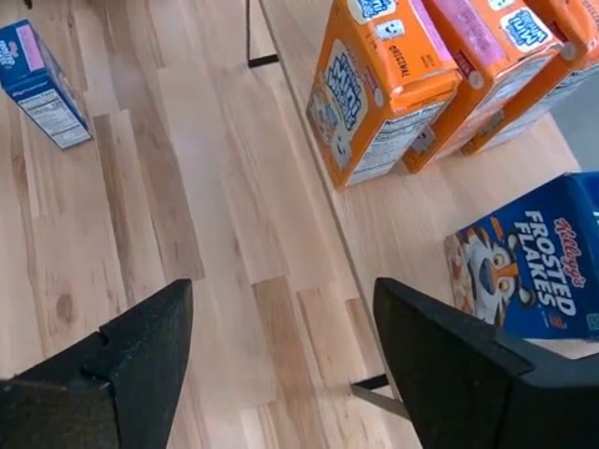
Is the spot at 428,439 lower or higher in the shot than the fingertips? Lower
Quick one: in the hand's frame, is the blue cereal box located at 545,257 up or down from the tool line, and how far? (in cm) Down: 2.9 centimetres
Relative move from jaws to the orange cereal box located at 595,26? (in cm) Right: 16.4 centimetres; up: 7.8 centimetres; forward: 13.0 centimetres
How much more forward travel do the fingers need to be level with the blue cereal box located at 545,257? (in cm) 8.4 centimetres
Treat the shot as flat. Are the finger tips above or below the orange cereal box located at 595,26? Below
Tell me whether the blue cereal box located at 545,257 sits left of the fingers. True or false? False
